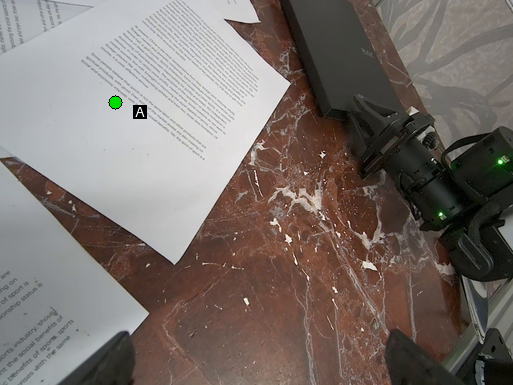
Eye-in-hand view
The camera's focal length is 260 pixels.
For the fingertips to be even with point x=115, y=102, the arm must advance 20 centimeters.
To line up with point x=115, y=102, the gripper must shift left.
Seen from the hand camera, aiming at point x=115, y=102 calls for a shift up.
